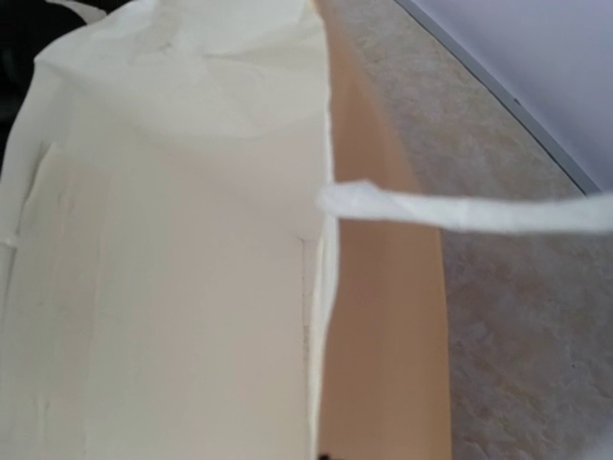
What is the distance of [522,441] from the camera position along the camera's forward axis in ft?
1.23

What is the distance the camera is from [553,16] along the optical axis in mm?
459

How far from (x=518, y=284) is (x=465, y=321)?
6.9 cm

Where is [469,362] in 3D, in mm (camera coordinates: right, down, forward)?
(147, 116, 407)

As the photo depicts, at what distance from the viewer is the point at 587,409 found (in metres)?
0.39

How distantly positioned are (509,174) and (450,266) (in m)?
0.14

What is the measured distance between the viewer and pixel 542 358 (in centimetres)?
40.8

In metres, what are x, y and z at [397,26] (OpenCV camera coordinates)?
(0.125, -0.266, 0.604)

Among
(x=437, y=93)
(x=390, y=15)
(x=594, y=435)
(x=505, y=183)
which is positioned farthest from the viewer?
(x=390, y=15)

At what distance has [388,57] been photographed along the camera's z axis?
1.888 feet

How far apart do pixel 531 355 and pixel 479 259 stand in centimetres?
10.2

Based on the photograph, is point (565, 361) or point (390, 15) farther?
point (390, 15)

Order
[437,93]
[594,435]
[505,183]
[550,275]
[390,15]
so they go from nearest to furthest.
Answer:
[594,435] → [550,275] → [505,183] → [437,93] → [390,15]

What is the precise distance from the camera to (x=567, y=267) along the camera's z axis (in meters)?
0.45

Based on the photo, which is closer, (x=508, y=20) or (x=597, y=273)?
(x=597, y=273)

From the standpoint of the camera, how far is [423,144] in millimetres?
515

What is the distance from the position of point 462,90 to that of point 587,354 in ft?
1.07

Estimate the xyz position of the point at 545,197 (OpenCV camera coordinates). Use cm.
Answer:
(25.9, -3.5, 48.8)

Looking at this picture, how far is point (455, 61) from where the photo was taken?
1.891 feet

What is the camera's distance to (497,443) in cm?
37.5

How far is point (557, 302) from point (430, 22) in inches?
15.73

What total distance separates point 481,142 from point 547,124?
0.10m
